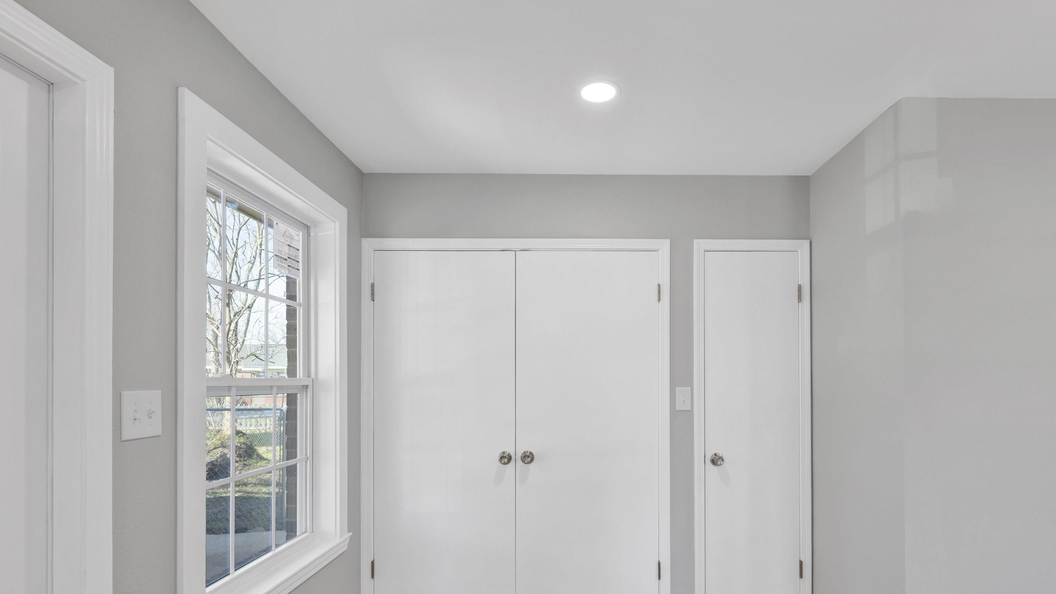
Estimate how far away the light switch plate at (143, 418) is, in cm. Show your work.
Edge pixels: (140, 390), (140, 438)
Actual span ≈ 12.5 cm
Apparent span = 438 - 390 = 48 px
Focal length ≈ 520 px
Depth = focal length · actual span / apparent span = 520 · 12.5 / 48 = 135.4 cm
